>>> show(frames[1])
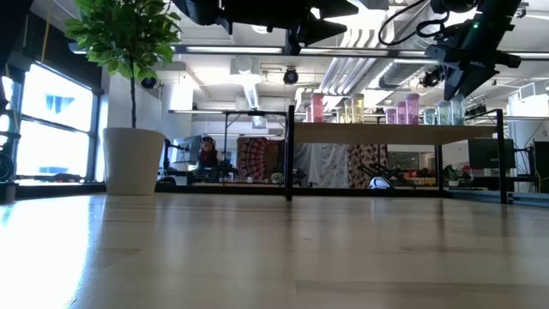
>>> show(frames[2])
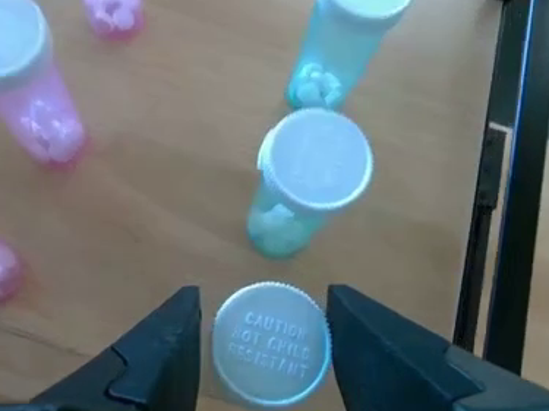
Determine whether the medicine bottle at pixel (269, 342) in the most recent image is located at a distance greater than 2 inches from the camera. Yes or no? Yes
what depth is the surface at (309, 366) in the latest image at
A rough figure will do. 4 inches
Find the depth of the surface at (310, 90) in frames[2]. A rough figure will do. 7 inches
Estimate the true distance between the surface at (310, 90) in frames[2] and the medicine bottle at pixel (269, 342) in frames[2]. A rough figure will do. 4 inches
